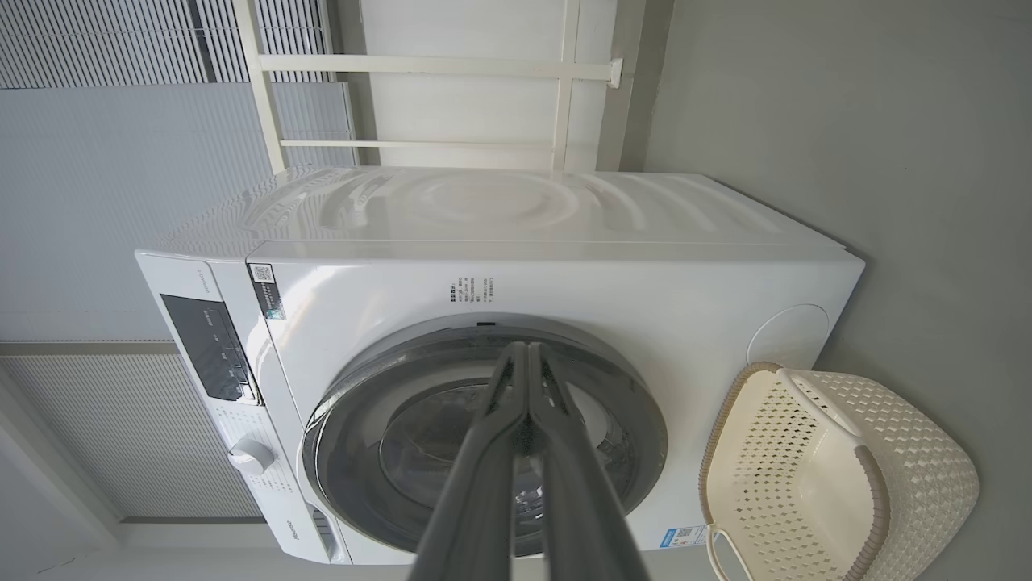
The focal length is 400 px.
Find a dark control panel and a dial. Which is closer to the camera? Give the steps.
Dark control panel: at (211, 346), depth ≈ 43.8 cm
Dial: at (249, 457), depth ≈ 50.2 cm
Comparison: 43.8 < 50.2
Closer: dark control panel
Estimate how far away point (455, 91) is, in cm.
109.1
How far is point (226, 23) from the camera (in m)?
0.996
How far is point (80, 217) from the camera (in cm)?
118.8
